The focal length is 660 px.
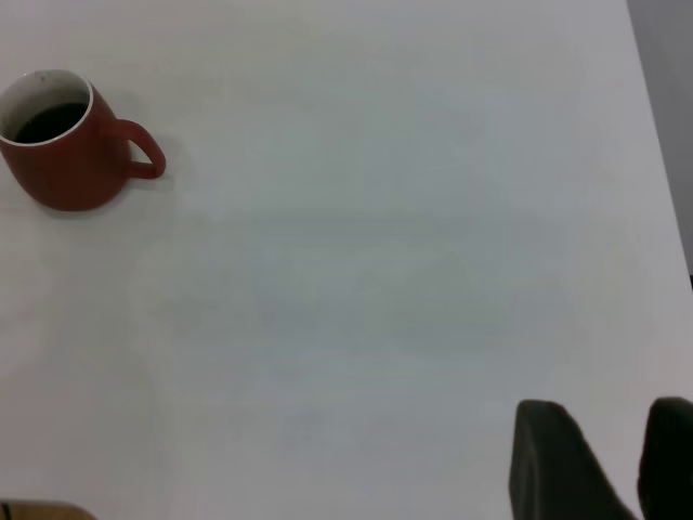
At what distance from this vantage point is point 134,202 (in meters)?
0.578

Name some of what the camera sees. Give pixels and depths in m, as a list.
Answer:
- cup (70, 163): 0.522 m

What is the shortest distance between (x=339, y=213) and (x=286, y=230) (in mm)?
48

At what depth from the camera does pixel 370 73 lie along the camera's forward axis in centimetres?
64.9

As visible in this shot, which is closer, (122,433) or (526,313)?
(122,433)

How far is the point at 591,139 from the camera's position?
0.604 metres

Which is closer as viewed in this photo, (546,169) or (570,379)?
(570,379)

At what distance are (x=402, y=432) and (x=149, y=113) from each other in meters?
0.379

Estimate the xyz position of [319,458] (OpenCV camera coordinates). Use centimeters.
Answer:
(-1.5, 13.7, 46.8)

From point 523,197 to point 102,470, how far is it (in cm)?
39.9

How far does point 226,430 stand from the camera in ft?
1.571

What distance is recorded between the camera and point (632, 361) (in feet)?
1.642

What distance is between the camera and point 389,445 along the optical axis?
472 millimetres

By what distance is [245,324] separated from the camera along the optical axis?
0.520 m

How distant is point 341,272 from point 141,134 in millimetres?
199

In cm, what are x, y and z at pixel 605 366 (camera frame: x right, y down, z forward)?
(19.9, 7.6, 49.9)

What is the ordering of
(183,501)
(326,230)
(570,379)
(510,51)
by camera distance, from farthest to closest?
(510,51) > (326,230) > (570,379) > (183,501)

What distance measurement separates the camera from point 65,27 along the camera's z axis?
685mm
